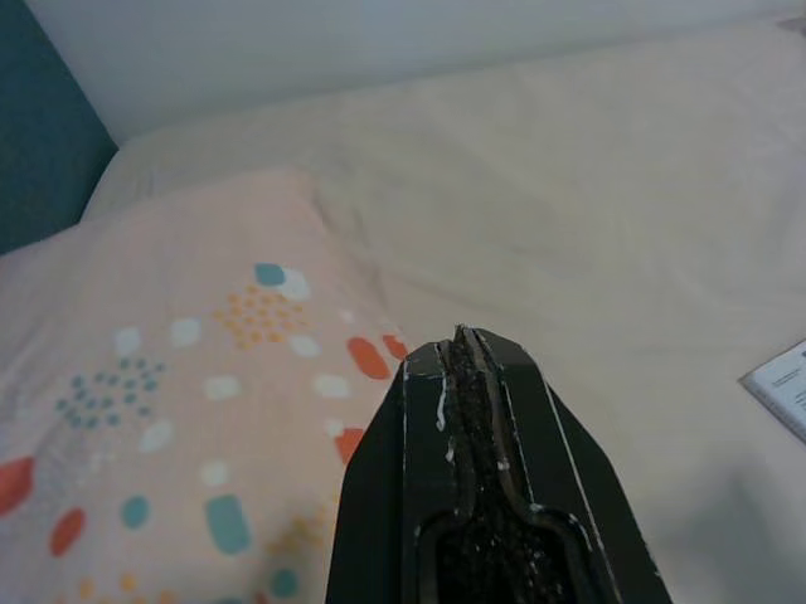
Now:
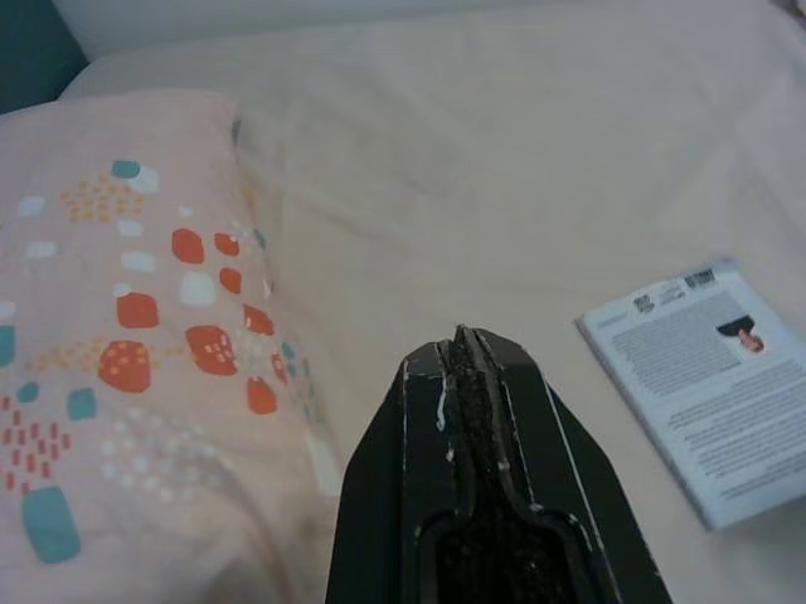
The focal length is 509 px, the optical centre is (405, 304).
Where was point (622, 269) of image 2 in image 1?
[772, 320]
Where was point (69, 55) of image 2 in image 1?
[98, 143]
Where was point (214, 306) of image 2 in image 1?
hidden
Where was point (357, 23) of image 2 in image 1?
[394, 83]
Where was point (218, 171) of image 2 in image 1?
[345, 261]
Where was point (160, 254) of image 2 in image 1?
[348, 373]
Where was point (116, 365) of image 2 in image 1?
hidden
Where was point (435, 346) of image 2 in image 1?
on the gripper
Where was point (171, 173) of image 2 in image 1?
[313, 272]
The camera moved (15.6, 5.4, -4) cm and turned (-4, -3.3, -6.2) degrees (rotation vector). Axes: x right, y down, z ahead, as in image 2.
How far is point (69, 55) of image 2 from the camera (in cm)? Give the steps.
In image 1: (98, 143)
Lens distortion: small
Corrected for the turn = (98, 143) rotated by (4, 3.3, 6.2) degrees = (150, 78)
Shift in x = 150 - 69 = 81 px
Pixels from centre = 150 - 405 = -255 px
Depth = (focal length · move right - pixels from centre · move ahead) / shift = (509 · 15.6 - (-255) · (-4)) / 81 = (7940.4 - 1020) / 81 = 6920.4 / 81 = 85.4 cm
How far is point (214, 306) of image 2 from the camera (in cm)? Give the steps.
In image 1: hidden, so can't triangulate
Depth ≈ 35.8 cm
